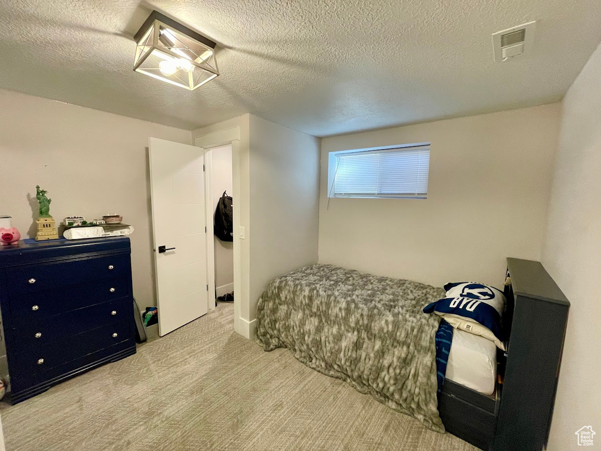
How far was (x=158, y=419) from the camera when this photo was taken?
5.58 feet

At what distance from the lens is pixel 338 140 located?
3236 mm

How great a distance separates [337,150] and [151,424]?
10.5ft

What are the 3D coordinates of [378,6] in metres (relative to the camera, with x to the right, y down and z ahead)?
(0.32, -0.90, 1.01)

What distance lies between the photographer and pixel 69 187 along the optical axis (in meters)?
2.30

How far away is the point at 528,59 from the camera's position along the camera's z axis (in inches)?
53.6

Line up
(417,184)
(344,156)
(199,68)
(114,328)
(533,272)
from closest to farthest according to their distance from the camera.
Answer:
(199,68), (533,272), (114,328), (417,184), (344,156)

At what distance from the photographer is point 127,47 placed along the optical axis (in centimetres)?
134

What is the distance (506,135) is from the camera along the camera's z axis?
218 centimetres

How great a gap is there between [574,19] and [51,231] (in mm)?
3534

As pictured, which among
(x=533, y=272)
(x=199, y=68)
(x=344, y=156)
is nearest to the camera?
(x=199, y=68)

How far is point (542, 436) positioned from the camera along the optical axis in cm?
140

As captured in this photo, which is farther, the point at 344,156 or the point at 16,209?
the point at 344,156

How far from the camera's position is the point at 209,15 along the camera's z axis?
43.1 inches

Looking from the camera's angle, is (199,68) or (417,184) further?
(417,184)

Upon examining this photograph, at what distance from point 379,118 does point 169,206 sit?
2411 millimetres

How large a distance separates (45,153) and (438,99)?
11.1 ft

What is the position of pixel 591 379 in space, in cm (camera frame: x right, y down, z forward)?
(114, 60, 96)

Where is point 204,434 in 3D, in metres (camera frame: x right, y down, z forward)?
(-0.63, 1.37, 1.61)

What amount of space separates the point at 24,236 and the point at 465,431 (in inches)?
146

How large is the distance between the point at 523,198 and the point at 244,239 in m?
2.61

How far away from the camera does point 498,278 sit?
229 cm
